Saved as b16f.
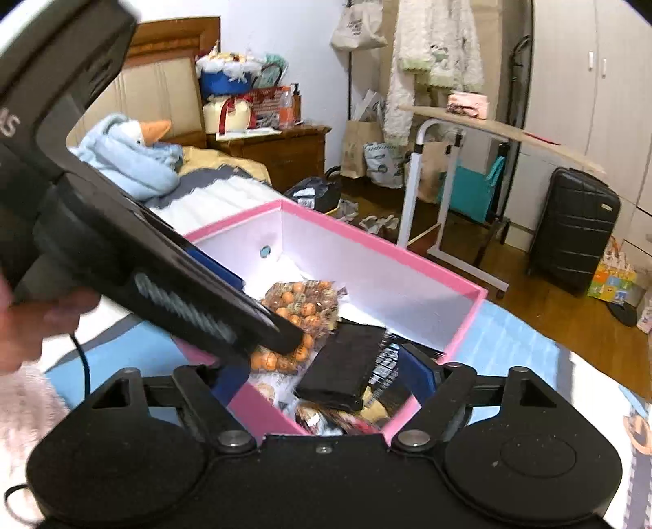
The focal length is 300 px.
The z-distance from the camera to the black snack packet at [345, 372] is 22.4 centimeters.
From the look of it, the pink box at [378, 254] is 31.9 centimeters from the camera.
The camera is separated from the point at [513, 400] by 6.4 centimeters.
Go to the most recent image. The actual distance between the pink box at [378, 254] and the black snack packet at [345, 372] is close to 14.4 centimeters.
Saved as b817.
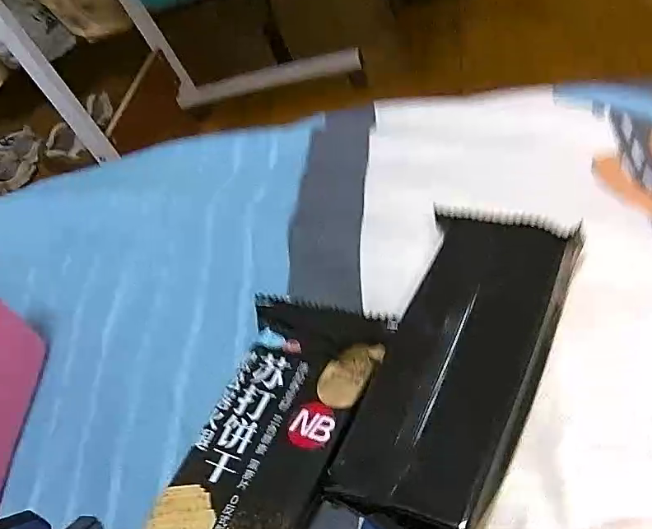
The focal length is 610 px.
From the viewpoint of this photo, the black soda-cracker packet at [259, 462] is 19.4 centimeters away.
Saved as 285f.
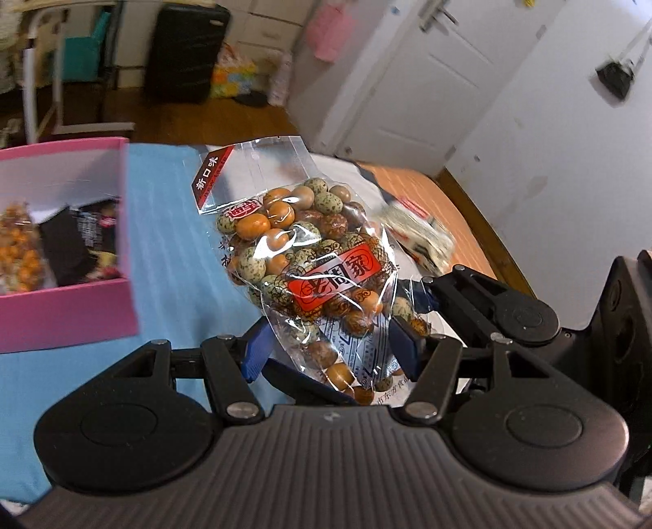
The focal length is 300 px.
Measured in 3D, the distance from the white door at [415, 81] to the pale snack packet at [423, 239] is 113.3 centimeters.
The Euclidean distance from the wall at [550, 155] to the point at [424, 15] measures 97.7 centimeters.
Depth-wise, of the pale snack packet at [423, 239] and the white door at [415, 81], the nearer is the pale snack packet.
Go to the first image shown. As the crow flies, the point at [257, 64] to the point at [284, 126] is 28.9 centimeters.
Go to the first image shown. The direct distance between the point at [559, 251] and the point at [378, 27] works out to 133.3 centimeters.
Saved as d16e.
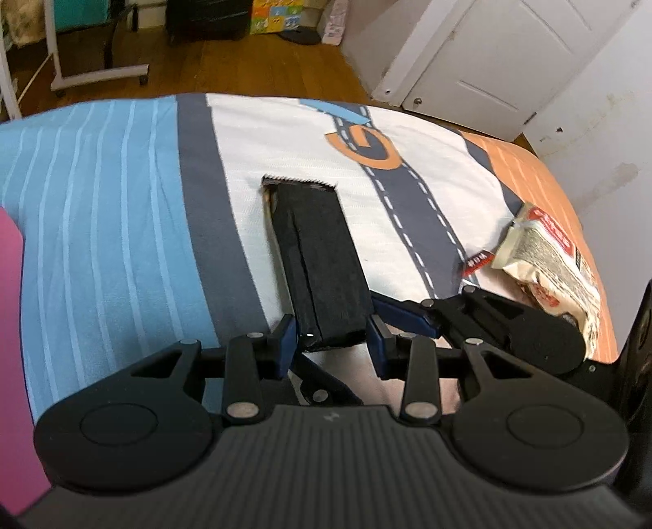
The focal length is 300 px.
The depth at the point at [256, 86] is 91.6 centimeters.
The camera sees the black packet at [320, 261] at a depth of 15.9 centimeters.
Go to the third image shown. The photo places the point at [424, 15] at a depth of 94.3 centimeters.
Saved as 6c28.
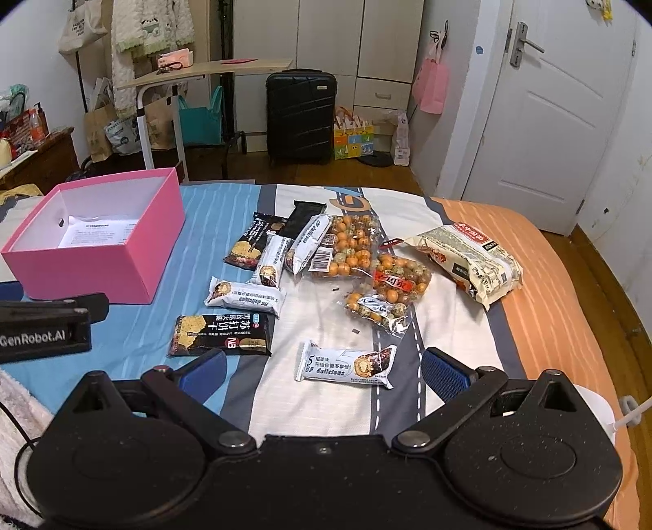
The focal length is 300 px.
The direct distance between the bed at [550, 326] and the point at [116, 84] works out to 166.5 centimeters.
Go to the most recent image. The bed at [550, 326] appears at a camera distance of 36.1 centimeters.
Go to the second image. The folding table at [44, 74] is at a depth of 77.5 centimeters.
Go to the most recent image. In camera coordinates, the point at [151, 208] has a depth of 34.7 centimeters.
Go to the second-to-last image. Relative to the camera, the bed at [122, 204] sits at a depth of 17.3 centimeters.
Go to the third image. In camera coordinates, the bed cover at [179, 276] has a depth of 32.5 centimeters.
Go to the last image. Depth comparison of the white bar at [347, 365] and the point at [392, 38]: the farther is the point at [392, 38].
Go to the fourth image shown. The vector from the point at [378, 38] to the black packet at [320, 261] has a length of 121.2 centimeters.
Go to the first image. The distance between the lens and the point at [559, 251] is 102.0 centimeters.
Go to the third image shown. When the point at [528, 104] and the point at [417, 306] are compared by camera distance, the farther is the point at [528, 104].
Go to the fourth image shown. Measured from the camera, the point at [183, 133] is 21.6 centimeters away.
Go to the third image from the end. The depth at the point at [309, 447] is 5.0 centimeters.
